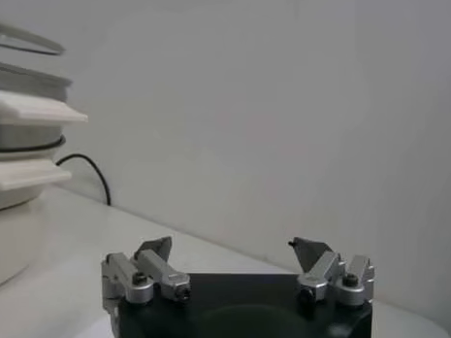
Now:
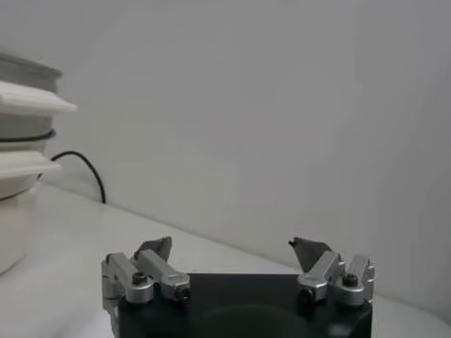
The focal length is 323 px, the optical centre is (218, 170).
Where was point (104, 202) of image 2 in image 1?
[109, 204]
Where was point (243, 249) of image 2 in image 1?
[246, 252]
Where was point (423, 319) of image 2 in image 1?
[421, 324]
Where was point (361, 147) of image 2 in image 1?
[363, 154]
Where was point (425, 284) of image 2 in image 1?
[424, 289]
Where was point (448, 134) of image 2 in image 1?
[449, 143]
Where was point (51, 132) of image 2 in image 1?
[61, 139]
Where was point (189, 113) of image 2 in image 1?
[194, 117]
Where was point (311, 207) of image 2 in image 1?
[313, 212]
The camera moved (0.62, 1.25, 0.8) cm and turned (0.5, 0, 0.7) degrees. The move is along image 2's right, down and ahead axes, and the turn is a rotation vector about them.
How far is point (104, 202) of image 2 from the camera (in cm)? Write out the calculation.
Same point in image 1: (109, 204)
Lens distortion: small
Corrected for the turn = (109, 204) rotated by (-0.5, 0, -0.7) degrees = (109, 208)
Shift in y = 208 - 202 = 6 px, too small to triangulate
Depth by eye ~ 61.4 cm
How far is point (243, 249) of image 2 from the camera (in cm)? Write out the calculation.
Same point in image 1: (246, 252)
Lens distortion: small
Corrected for the turn = (246, 252) rotated by (-0.5, 0, -0.7) degrees = (247, 255)
Shift in y = 255 - 249 = 6 px, too small to triangulate
Depth by eye ~ 54.0 cm
